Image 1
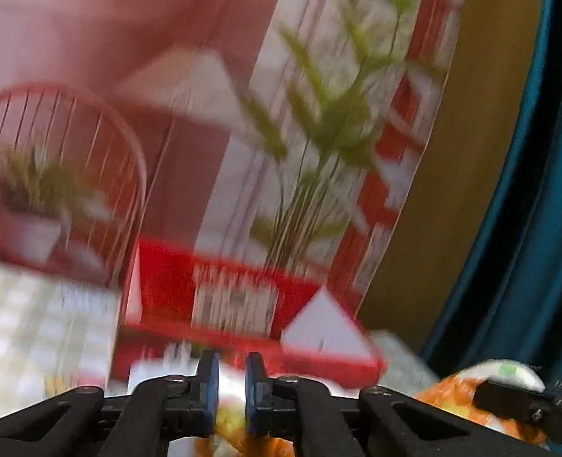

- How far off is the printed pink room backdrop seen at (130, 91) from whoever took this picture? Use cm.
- 63.6 cm, roughly.
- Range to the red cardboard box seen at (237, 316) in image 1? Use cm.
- Looks like 61.3 cm.
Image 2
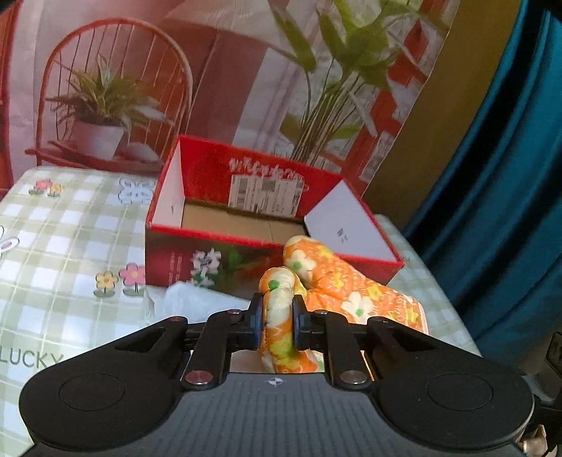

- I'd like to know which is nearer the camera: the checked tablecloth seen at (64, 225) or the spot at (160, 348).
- The spot at (160, 348) sits closer.
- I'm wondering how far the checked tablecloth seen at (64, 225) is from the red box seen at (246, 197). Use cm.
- They're about 31.6 cm apart.
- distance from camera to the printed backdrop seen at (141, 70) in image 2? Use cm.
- That's 41.2 cm.
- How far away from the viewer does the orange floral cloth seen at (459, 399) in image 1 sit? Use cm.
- 20.9 cm from the camera.
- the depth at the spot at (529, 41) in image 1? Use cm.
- Roughly 82.3 cm from the viewpoint.
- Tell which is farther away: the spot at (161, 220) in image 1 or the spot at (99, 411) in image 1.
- The spot at (161, 220) in image 1 is further away.
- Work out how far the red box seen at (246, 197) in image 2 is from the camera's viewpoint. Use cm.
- It's roughly 45.8 cm from the lens.
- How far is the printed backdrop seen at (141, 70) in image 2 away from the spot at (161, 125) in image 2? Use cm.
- About 13.8 cm.
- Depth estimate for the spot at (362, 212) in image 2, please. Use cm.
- The camera is 40.6 cm from the spot at (362, 212) in image 2.
